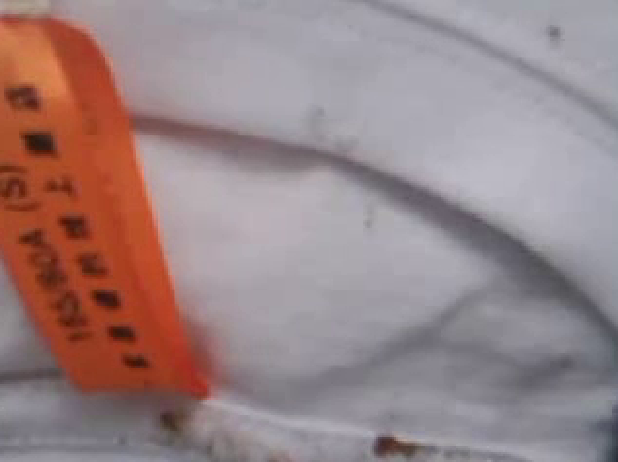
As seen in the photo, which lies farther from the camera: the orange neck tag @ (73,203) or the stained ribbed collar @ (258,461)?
The stained ribbed collar.
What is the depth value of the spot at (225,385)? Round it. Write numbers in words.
Five inches.
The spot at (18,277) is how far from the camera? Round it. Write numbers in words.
Four inches.
